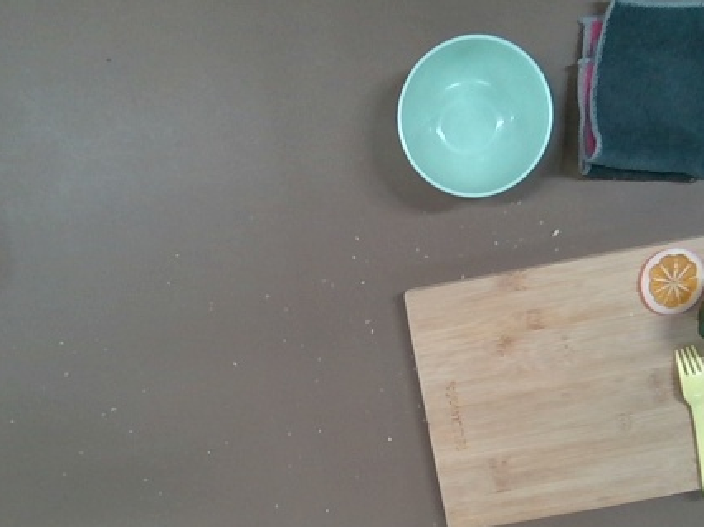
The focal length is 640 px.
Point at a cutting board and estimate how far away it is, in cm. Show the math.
Location: (608, 379)
Endpoints: (588, 256), (632, 501)
Size in the image = sqrt((632 - 588)^2 + (501 - 256)^2) = 249 px
Physical size ≈ 23.9 cm
Distance = focal length * physical size / size in the image = 640 * 23.9 / 249 = 61.4 cm
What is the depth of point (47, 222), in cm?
56.5
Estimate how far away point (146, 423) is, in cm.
60.6
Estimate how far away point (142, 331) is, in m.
0.587
